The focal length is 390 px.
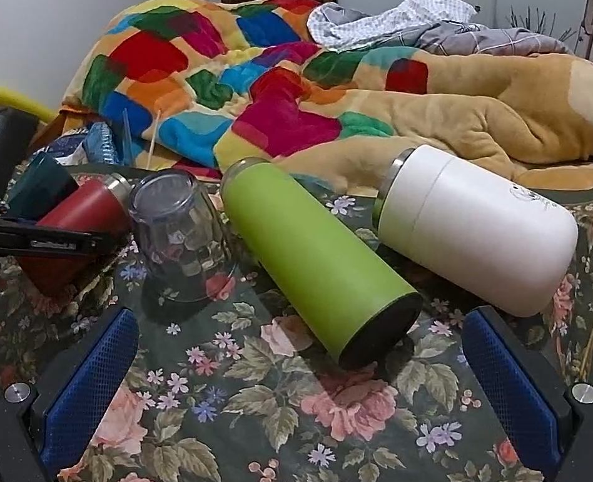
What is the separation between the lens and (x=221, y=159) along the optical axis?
0.562 m

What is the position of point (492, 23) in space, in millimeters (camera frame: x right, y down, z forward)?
(914, -977, 1409)

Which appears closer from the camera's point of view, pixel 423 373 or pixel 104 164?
pixel 423 373

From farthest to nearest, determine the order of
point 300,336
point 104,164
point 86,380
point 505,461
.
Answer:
point 104,164 > point 300,336 > point 505,461 > point 86,380

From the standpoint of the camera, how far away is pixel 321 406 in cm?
23.2

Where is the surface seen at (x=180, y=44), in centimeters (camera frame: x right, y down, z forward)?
(-25.6, -42.4, 74.1)

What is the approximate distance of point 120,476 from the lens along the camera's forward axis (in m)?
0.202

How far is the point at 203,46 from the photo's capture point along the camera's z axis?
783 millimetres

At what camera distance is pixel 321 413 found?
9.02 inches

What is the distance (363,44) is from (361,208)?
1.971 ft

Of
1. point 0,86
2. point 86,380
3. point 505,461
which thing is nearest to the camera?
point 86,380

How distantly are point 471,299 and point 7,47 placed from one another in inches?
63.97

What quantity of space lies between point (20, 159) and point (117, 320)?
188mm

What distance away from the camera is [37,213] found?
32.7 cm

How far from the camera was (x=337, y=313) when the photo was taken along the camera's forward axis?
0.711ft

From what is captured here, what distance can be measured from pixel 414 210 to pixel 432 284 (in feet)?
0.232

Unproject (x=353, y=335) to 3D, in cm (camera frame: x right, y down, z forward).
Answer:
(3.1, 5.1, 20.5)

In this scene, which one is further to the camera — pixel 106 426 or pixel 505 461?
pixel 106 426

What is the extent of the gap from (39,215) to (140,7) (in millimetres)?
815

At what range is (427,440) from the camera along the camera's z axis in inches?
8.20

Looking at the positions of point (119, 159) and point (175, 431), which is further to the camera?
point (119, 159)

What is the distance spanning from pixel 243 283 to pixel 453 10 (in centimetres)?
92.8

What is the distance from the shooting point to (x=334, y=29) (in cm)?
88.2
